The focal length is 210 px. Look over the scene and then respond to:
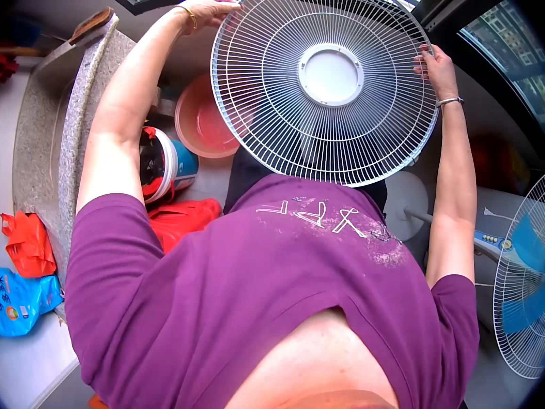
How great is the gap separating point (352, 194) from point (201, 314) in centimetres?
31.0

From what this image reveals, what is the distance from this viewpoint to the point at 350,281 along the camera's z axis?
173 mm

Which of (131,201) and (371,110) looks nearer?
(131,201)

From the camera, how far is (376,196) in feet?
1.530

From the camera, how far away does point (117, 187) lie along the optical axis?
16.3 centimetres

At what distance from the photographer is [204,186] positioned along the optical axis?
3.519 feet

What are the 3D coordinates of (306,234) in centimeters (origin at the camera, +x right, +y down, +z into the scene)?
(3.2, 2.9, 19.9)

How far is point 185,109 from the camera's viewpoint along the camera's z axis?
34.31 inches

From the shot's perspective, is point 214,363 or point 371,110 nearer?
point 214,363

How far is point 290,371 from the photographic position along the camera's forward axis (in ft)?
0.374

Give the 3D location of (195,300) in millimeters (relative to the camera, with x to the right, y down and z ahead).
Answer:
(-56, 70, 135)

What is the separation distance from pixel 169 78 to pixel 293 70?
952 mm

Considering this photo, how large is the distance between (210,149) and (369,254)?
3.163 feet

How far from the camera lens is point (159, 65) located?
8.44 inches

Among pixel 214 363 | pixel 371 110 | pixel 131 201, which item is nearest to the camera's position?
pixel 214 363

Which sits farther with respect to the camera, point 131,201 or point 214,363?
point 131,201

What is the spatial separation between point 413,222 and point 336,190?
2.792 ft

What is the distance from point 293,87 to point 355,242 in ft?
1.041

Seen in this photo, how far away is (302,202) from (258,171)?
215 millimetres

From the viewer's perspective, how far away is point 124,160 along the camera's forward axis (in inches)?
7.20

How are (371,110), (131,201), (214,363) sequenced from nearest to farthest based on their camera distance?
(214,363), (131,201), (371,110)

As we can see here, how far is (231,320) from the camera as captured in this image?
13.1 centimetres

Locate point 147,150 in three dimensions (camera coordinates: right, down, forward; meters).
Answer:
(-0.451, -0.201, 0.652)
